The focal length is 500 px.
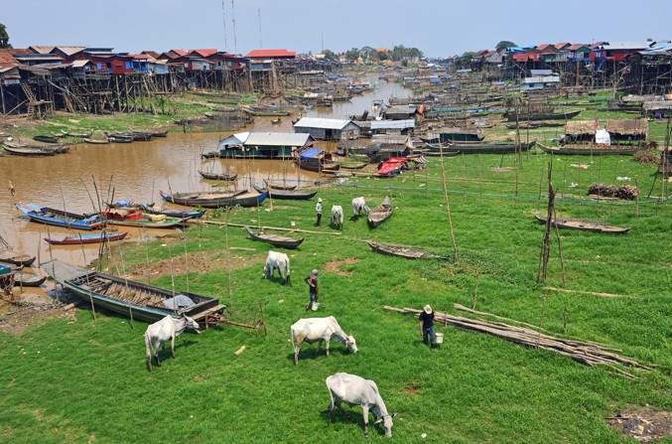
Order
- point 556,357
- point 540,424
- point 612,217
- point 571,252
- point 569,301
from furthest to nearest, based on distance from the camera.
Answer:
point 612,217, point 571,252, point 569,301, point 556,357, point 540,424

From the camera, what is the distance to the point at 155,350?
1286 cm

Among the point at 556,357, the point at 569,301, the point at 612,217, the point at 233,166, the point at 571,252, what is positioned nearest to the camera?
the point at 556,357

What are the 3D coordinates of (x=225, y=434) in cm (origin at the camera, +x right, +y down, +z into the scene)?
(-223, 430, 1021)

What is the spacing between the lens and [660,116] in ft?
152

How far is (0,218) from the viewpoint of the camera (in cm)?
2945

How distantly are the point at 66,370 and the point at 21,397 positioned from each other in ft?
3.87

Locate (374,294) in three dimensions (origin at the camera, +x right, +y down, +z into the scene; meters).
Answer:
(1.23, 2.30, 15.98)

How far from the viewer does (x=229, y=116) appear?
64375 mm

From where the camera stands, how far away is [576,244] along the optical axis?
1883cm

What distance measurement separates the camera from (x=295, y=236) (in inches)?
890

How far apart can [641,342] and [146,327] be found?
532 inches

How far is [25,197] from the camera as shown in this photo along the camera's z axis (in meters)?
33.6

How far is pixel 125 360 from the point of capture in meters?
13.3

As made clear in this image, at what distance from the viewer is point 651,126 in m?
42.4

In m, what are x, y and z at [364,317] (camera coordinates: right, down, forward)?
(0.83, 2.75, 14.58)

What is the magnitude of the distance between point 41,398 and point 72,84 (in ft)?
183

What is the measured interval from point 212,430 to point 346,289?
707 centimetres

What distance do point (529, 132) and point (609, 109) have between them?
523 inches

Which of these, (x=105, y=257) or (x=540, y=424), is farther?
(x=105, y=257)

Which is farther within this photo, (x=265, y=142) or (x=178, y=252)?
(x=265, y=142)

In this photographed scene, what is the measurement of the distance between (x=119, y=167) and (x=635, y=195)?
37.1 metres

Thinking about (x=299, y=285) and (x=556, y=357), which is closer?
(x=556, y=357)
